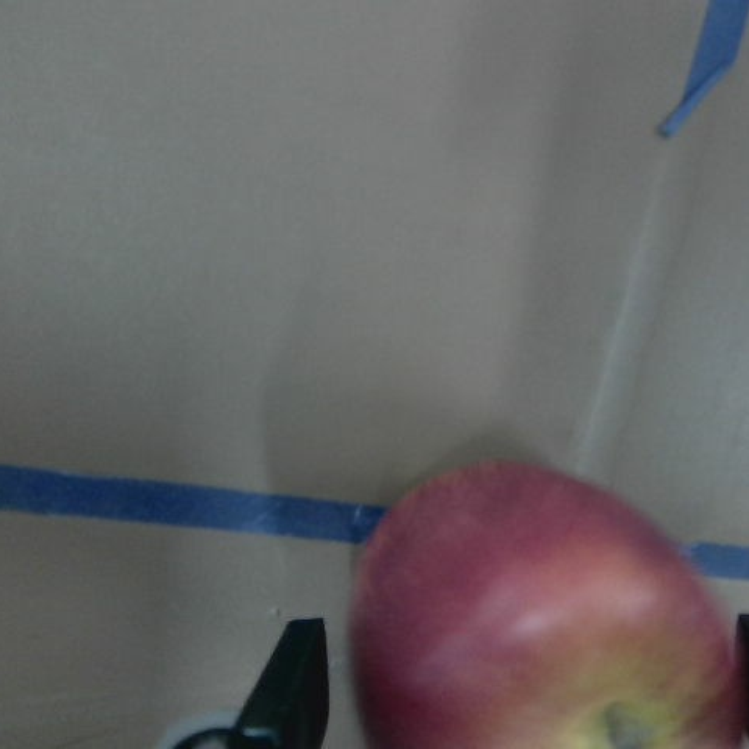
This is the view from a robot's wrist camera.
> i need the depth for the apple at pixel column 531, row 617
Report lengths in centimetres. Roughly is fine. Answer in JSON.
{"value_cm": 12}
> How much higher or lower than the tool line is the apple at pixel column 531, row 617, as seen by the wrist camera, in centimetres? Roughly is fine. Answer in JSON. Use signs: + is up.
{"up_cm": 2}
